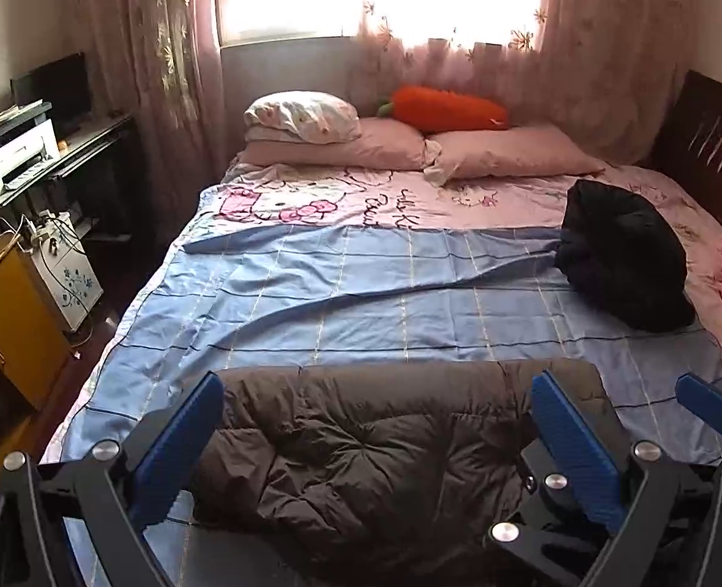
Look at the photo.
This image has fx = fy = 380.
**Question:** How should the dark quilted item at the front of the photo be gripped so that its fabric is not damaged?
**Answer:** Gently pinch a loose fold of the fabric and lift it slowly, so that it does not snag or tear.

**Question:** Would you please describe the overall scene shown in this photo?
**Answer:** The photo shows a bed with pink and blue coverings, pillows and an orange carrot-shaped cushion beneath a curtained window. Two dark, puffy items lie on the bed, and a desk with a monitor stands to the left. Parts of a gripper with blue pads are visible along the lower edge.

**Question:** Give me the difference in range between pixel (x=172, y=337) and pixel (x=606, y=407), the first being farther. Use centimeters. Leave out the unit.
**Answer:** 25.3

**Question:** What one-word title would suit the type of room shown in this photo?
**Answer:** Bedroom

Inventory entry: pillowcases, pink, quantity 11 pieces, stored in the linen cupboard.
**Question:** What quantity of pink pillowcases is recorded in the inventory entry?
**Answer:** 11 pieces

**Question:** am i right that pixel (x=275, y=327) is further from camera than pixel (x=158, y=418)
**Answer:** yep

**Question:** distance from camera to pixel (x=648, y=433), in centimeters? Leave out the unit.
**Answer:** 47.9

